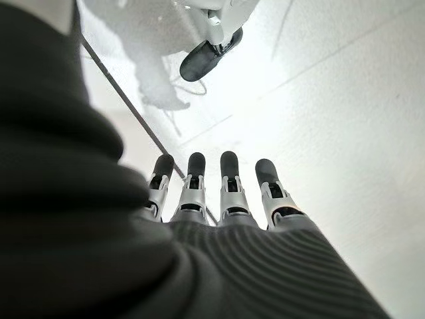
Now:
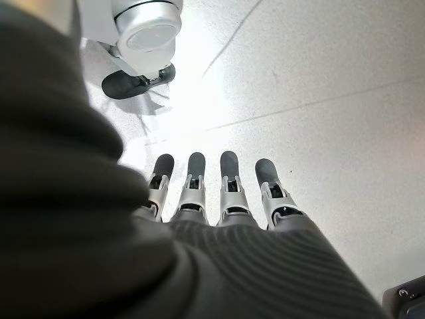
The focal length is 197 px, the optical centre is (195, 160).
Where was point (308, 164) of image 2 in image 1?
[418, 81]
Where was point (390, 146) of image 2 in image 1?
out of view
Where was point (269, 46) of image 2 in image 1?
out of view
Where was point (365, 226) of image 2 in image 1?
out of view
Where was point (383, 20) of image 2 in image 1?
out of view
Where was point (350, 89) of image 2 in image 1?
out of view
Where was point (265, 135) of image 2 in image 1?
[359, 63]
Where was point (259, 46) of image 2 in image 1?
out of view
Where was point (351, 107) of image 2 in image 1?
out of view
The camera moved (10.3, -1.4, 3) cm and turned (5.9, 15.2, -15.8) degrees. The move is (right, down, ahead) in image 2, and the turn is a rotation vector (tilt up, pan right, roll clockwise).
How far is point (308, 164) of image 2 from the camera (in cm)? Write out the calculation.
Match in image 1: (418, 81)
Lens distortion: too large to triangulate
Depth by eye ≈ 59.2 cm
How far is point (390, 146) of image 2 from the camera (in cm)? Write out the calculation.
Match in image 1: out of view, so can't triangulate
Depth by eye ≈ 60.1 cm
